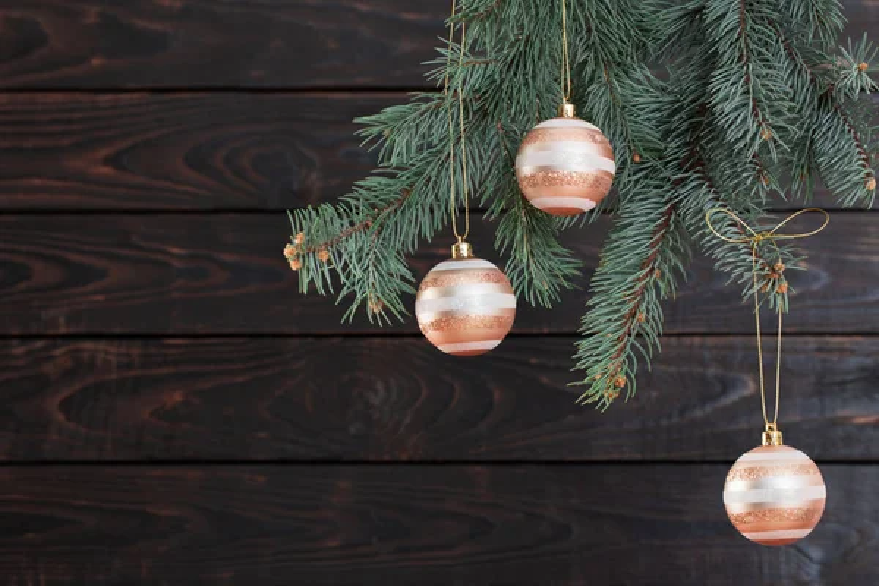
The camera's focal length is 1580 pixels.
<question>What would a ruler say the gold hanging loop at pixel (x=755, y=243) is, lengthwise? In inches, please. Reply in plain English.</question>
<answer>It's 4.9 inches long.</answer>
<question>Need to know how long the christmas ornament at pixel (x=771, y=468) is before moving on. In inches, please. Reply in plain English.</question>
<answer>It's about 7.2 inches long.</answer>
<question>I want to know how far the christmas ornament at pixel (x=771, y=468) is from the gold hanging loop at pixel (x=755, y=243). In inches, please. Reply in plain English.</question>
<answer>About 5.2 inches.</answer>
